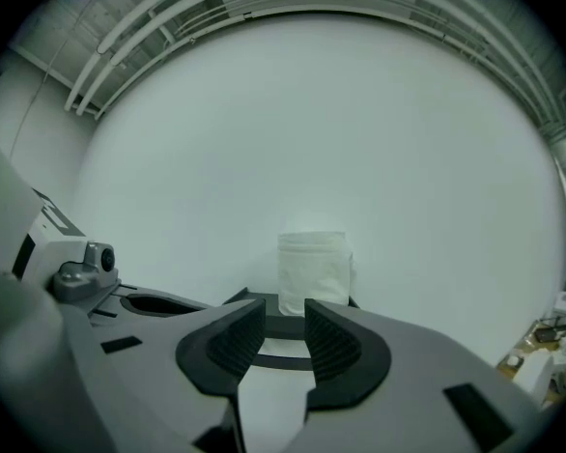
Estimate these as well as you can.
Compared with the point at (210,159), is the point at (288,224) closer to the camera? yes
How far back from the lens is the point at (334,276)? Roughly is fine. 6 inches
I need the actual distance from the point at (284,330) to the point at (327,200), not the on-screen one. Roughly is fine. 8 inches
is the point at (284,330) nearer to camera compared to the point at (327,200) yes
How far off is the point at (334,276) from the point at (279,206)? Roughly is fine. 6 inches
